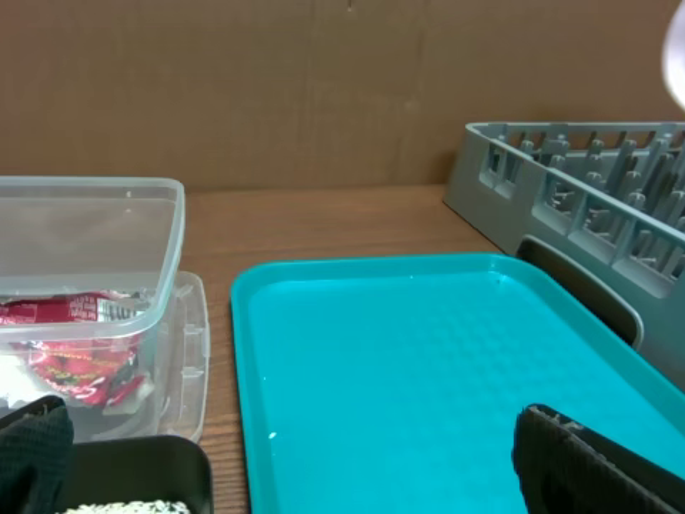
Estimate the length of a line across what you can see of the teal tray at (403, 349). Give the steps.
Physical size ≈ 30.5 cm
Opposite edges: (240, 388), (667, 380)
Apparent size = √((667 - 240)² + (388 - 380)²) = 427 px
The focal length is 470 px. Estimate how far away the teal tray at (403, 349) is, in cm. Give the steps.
Depth = focal length · physical size / apparent size = 470 · 30.5 / 427 = 33.6 cm
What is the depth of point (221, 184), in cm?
60.8
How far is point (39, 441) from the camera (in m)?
0.083
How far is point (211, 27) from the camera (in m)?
0.512
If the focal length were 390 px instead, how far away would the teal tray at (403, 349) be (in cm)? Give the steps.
Depth = focal length · physical size / apparent size = 390 · 30.5 / 427 = 27.9 cm
